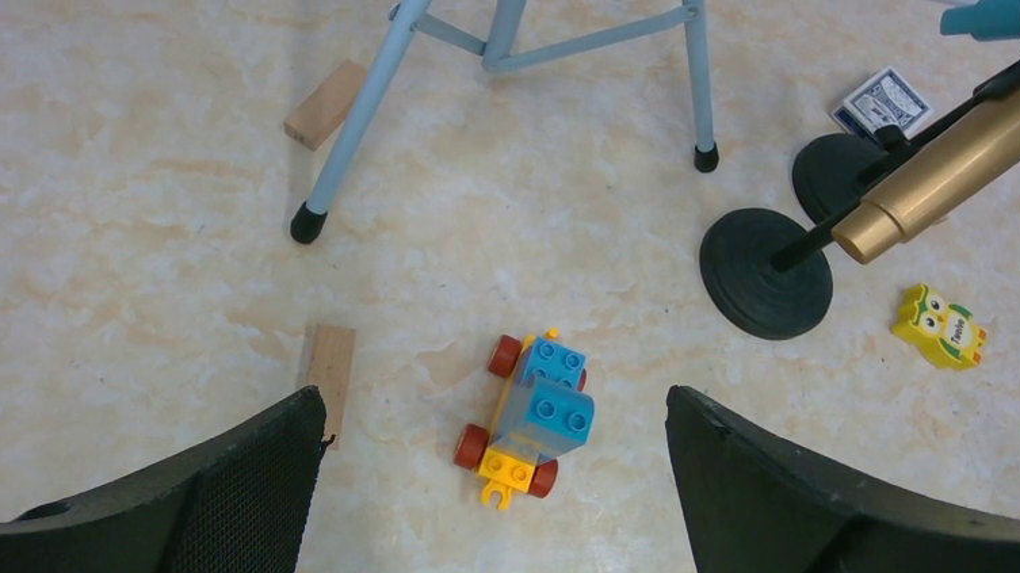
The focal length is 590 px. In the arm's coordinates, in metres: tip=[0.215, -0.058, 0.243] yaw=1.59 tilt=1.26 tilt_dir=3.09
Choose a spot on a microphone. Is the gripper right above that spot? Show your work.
Microphone: pixel (957, 170)
Going straight down, the gripper lands at: (412, 494)
Offset right in the image ≈ 0.228 m
Offset up in the image ≈ 0.131 m
Image right, in the arm's axes = (cos(yaw), sin(yaw)) = (cos(1.59), sin(1.59)) = (-0.019, 1.000)
Image up, in the arm's axes = (-sin(yaw), cos(yaw)) = (-1.000, -0.019)
Move = offset right · image right + offset up · image up = 0.228 · (-0.019, 1.000) + 0.131 · (-1.000, -0.019) = (-0.135, 0.226) m
Goal = tip + move = (0.215, -0.058) + (-0.135, 0.226) = (0.080, 0.168) m
Distance to move = √((-0.135)² + 0.226²) = 0.263 m
Lined up (within 0.02 m)? 0.263 ≥ 0.02, so no
